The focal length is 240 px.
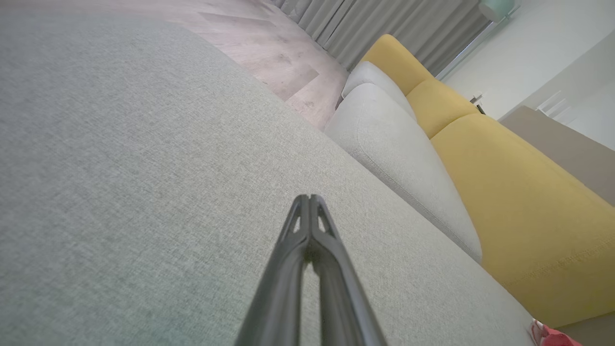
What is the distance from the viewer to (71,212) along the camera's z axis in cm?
11.4

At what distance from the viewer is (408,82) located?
246.4 cm

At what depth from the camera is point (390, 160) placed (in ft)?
2.02

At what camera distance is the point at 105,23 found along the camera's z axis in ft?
0.77

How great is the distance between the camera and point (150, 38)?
10.29 inches

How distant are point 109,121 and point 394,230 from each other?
30.4 centimetres

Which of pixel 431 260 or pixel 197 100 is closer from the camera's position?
pixel 197 100

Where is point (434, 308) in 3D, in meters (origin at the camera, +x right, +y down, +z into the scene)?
(0.136, 0.134, 0.245)

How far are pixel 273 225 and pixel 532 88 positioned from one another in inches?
83.29

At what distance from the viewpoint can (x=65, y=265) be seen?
10.2cm

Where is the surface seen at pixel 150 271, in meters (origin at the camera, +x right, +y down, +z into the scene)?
(-0.082, 0.046, 0.120)

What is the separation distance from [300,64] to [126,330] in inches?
85.04

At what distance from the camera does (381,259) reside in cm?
24.1

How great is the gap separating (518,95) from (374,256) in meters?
2.05

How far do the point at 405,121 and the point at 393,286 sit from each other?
39.99 inches

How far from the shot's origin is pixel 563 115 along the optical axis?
4.591 ft

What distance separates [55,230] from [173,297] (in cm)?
6.4

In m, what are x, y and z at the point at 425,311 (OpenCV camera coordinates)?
(0.120, 0.130, 0.234)

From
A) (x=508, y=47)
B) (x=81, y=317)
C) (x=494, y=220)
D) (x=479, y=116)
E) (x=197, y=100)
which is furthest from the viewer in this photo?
(x=508, y=47)

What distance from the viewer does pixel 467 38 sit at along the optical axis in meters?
2.86

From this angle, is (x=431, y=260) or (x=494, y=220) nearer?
(x=431, y=260)

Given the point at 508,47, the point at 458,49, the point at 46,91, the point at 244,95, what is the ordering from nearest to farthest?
the point at 46,91
the point at 244,95
the point at 508,47
the point at 458,49

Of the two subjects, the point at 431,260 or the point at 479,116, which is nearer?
the point at 431,260
